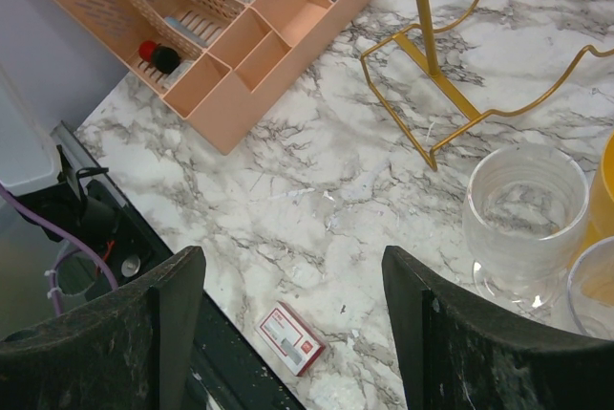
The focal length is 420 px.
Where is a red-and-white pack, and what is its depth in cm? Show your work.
Location: (283, 330)
Edge pixels: (266, 313), (312, 362)
Size in pixels = √((312 - 266)² + (362 - 313)²) = 67 px
True size ≈ 6.8 cm
Distance from the camera = focal length · true size / size in pixels = 420 · 6.8 / 67 = 42.6 cm
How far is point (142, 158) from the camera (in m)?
0.62
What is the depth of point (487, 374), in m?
0.06
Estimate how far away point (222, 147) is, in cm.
54.3
